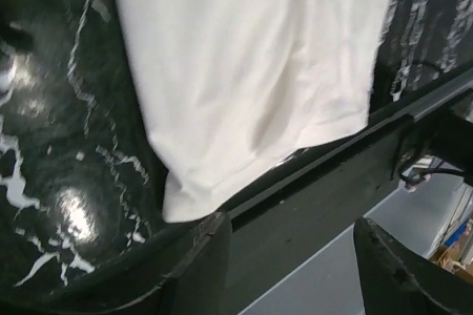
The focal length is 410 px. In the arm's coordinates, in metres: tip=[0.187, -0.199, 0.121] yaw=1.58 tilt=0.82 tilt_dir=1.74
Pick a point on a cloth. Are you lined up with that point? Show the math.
Cloth: pixel (252, 12)
Spot straight below the gripper: (136, 103)
Gap right in the picture: about 0.071 m
Gap up in the picture: about 0.028 m
Picture right, in the arm's axes = (cos(yaw), sin(yaw)) = (cos(1.58), sin(1.58)) = (-0.009, 1.000)
Picture up, in the arm's axes = (-sin(yaw), cos(yaw)) = (-1.000, -0.009)
Move = gap right * picture right + gap up * picture up = 0.071 * (-0.009, 1.000) + 0.028 * (-1.000, -0.009) = (-0.029, 0.071) m
New position = tip + move = (0.187, -0.199) + (-0.029, 0.071) = (0.158, -0.128) m
Distance to move = sqrt((-0.029)^2 + 0.071^2) = 0.077 m
Lined up (within 0.02 m)? 0.077 >= 0.02, so no
